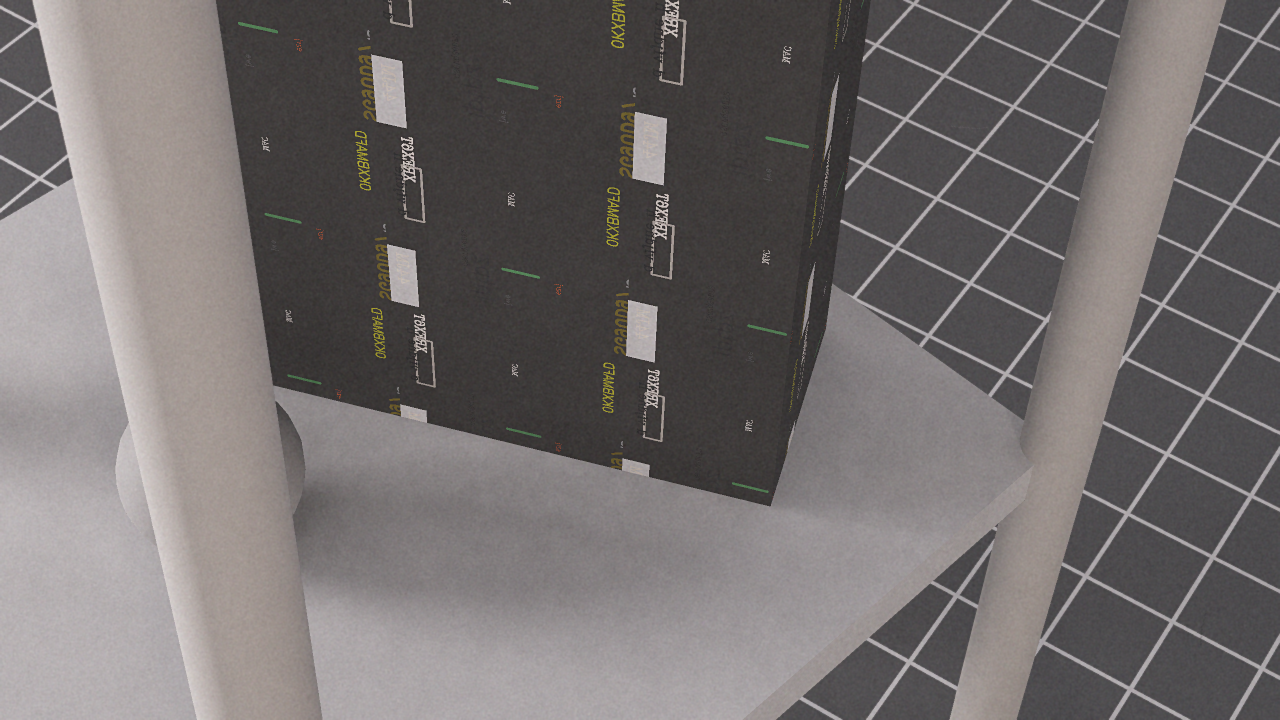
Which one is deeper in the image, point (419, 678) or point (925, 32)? point (925, 32)
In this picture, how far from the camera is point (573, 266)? roughly 496 millimeters
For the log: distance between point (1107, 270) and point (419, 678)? roughly 178 millimeters
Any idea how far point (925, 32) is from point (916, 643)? roughly 378 millimeters
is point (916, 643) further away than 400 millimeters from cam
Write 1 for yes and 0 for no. 1
